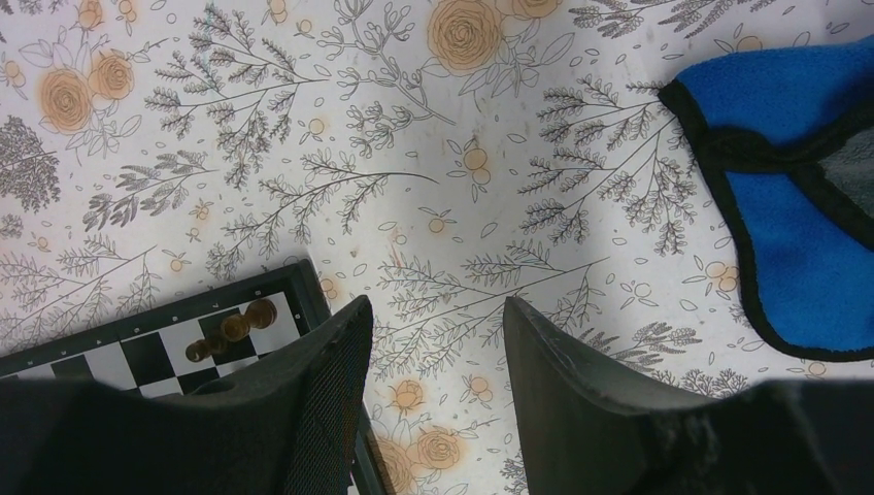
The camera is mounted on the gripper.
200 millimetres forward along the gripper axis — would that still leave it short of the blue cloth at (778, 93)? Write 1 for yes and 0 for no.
0

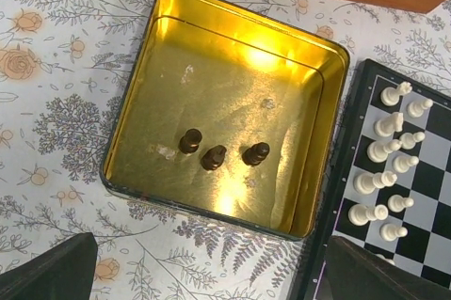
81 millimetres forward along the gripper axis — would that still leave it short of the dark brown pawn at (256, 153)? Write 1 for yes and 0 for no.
1

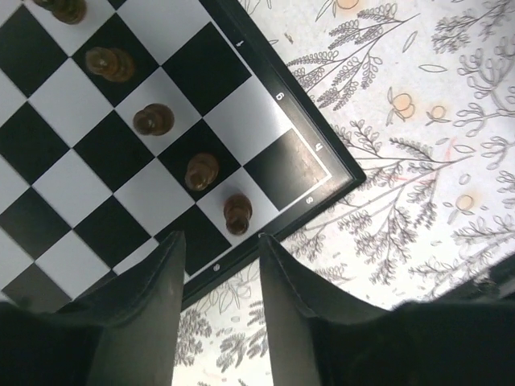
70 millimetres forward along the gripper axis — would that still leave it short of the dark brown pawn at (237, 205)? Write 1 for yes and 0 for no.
0

